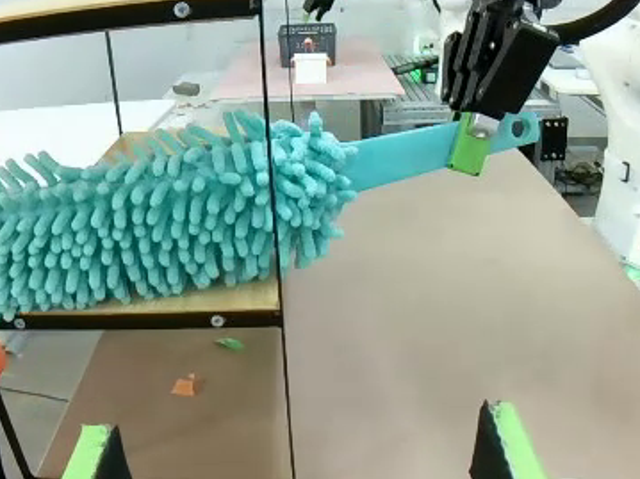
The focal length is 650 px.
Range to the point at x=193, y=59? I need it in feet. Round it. 11 feet
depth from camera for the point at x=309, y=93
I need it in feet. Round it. 7 feet
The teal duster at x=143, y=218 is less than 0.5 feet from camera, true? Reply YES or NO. NO
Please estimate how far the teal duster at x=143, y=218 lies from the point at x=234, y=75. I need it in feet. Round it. 7 feet
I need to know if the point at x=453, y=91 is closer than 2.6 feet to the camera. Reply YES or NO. YES
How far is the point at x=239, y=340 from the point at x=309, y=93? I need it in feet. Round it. 5 feet
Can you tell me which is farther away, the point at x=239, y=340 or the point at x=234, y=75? the point at x=234, y=75
